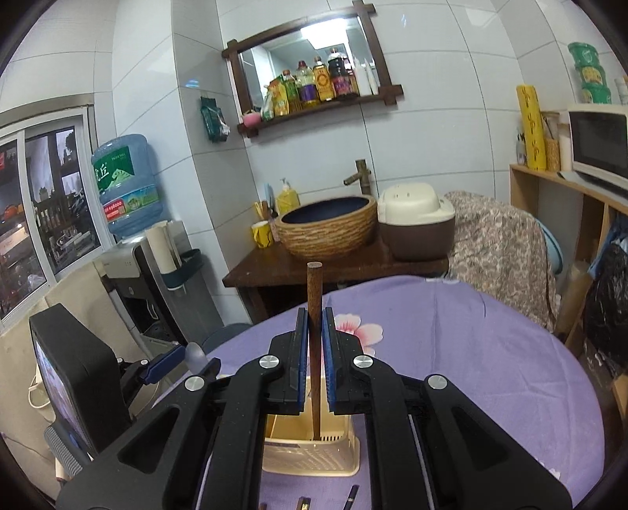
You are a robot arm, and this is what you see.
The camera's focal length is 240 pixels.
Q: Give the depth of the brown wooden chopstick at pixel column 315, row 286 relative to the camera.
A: 0.116m from the camera.
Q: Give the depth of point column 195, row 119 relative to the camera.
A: 0.757m from the camera.
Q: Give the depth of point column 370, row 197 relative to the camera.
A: 0.896m from the camera.
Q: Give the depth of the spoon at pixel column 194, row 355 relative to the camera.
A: 0.200m from the camera.
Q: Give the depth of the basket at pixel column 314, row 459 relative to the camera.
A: 0.169m from the camera.
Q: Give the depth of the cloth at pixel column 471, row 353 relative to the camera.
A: 0.316m from the camera.
